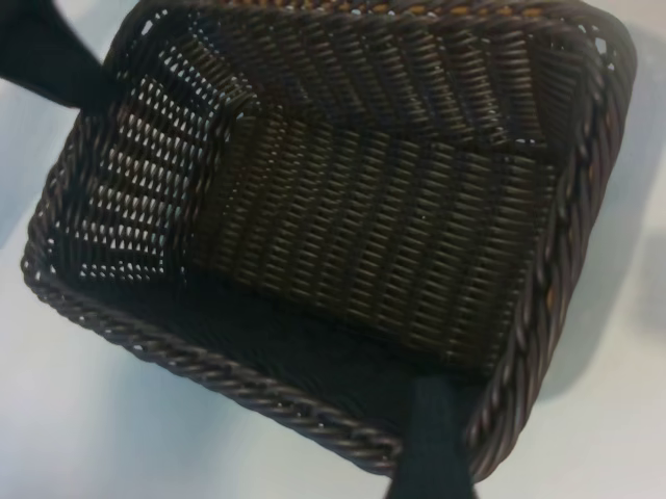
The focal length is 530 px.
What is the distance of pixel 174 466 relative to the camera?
35.6 centimetres

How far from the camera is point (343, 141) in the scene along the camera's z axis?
1.167 feet

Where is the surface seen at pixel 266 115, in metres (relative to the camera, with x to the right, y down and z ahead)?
(-0.050, -0.089, 0.387)

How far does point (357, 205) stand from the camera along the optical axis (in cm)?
33.9

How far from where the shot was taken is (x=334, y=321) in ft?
1.05

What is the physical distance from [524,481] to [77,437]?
0.32 m

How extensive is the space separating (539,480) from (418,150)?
7.59 inches

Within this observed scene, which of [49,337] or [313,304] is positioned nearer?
[313,304]

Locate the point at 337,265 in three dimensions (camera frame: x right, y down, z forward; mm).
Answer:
(1, 17, 332)

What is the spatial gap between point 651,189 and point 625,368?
0.10 meters

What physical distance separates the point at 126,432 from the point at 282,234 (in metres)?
0.18

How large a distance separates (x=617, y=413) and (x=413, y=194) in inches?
6.15

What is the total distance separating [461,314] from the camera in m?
0.29

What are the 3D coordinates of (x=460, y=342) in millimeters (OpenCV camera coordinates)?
(67, 56, 288)

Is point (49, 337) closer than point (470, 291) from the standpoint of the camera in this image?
No

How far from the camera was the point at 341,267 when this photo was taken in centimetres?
33.0

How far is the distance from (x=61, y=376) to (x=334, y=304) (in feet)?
0.84

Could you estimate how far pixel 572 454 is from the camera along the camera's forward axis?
0.26 m

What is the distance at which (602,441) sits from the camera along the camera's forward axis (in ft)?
0.85

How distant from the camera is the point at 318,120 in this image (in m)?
0.36

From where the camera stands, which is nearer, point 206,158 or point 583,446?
point 583,446
